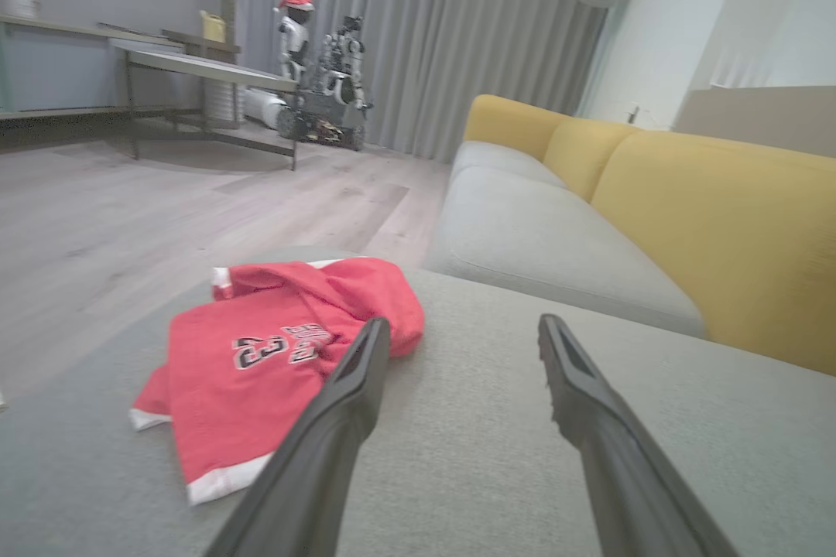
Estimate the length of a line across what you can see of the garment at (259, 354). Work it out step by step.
Real span ≈ 21.1 cm
Opposite edges: (172, 427), (375, 259)
Apparent span = √((375 - 172)² + (427 - 259)²) = 264 px
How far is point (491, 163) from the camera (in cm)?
180.7
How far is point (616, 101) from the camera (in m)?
2.48
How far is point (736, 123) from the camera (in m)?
1.32
